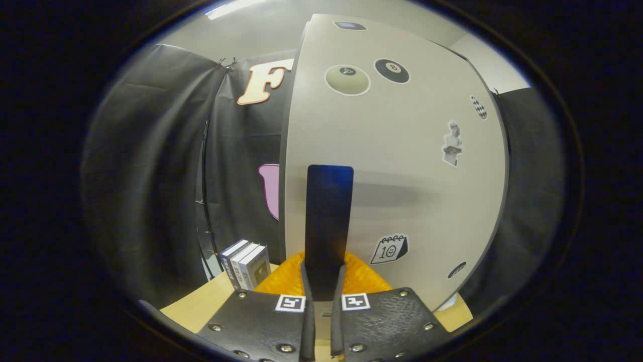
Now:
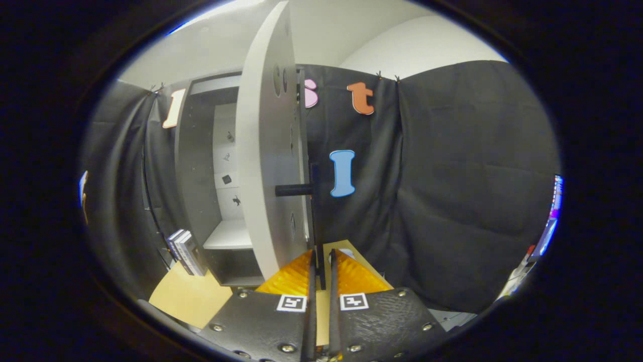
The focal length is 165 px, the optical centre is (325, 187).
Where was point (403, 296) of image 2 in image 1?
on the gripper
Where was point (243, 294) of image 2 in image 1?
on the gripper
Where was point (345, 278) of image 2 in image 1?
on the gripper
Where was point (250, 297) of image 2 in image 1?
on the gripper
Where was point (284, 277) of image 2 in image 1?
on the gripper
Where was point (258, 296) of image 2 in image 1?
on the gripper
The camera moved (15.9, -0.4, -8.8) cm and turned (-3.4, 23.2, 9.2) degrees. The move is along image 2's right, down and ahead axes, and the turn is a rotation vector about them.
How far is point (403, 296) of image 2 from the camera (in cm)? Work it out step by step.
In image 1: it moves with the camera, so can't triangulate
Depth by eye ≈ 5.7 cm
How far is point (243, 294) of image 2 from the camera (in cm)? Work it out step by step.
In image 1: it moves with the camera, so can't triangulate
Depth by eye ≈ 6.0 cm
